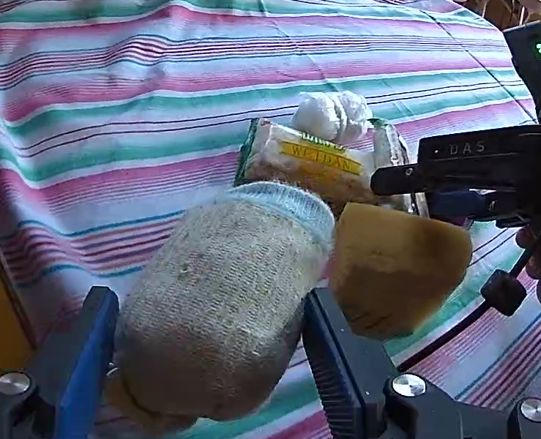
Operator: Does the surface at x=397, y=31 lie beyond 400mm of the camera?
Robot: yes
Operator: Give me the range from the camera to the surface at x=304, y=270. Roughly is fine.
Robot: roughly 122mm
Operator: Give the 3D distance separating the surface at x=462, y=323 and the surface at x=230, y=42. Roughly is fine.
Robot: roughly 323mm
